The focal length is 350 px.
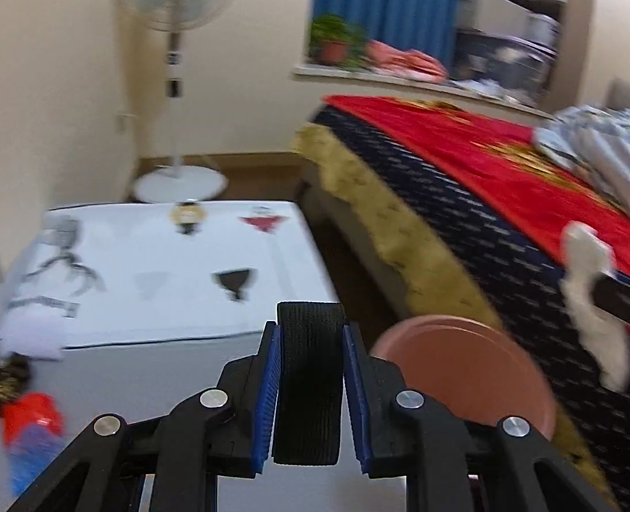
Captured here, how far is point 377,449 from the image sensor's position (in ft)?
0.214

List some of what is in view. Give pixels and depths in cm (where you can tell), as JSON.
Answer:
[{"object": "white printed sheet", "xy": [176, 277], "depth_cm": 47.4}, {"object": "pink trash bin", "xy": [468, 375], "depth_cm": 48.7}, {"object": "black ribbed fabric band", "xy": [309, 380]}, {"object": "bag", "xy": [585, 276], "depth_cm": 15.7}]

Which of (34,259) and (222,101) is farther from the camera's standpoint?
(222,101)

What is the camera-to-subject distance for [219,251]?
529 mm

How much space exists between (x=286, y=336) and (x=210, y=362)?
281 mm

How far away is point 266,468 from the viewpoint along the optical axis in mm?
274

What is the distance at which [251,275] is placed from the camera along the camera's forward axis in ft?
1.614

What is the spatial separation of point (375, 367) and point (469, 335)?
1.447 feet

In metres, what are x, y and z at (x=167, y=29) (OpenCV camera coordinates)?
(-0.540, -0.820, 1.009)

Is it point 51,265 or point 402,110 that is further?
point 402,110

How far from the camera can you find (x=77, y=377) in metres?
0.311

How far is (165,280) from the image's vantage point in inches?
18.40

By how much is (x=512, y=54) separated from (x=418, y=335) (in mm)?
2214

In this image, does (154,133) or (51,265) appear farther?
(154,133)

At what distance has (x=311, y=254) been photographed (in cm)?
54.2

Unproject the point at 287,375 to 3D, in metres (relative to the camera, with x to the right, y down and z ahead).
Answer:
(-0.009, 0.041, 0.117)

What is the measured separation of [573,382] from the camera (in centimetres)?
33.7

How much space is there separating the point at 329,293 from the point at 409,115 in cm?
71.2
